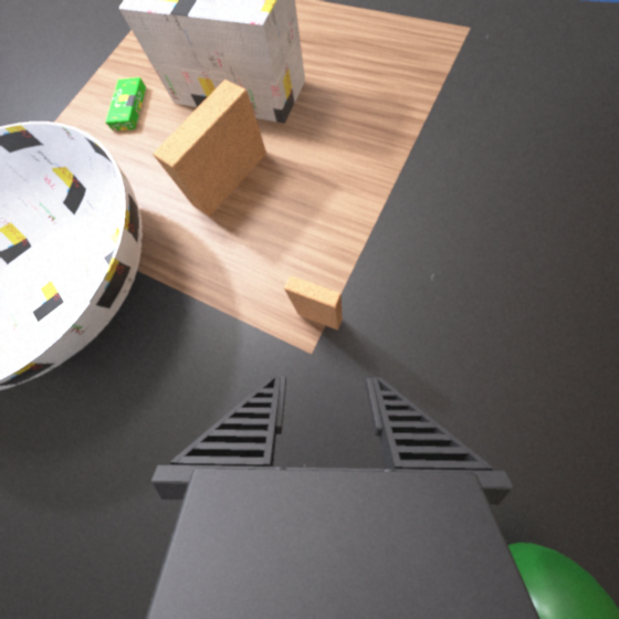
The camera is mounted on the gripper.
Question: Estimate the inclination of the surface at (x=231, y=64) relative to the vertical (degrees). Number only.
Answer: 0

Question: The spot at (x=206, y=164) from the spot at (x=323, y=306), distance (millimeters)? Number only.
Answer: 172

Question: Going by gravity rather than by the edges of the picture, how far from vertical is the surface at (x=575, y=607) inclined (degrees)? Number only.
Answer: 54

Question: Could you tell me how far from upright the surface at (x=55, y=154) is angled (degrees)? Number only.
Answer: 27

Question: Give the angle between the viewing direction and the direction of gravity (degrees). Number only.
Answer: 18

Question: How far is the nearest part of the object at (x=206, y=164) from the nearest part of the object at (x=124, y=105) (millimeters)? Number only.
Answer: 135

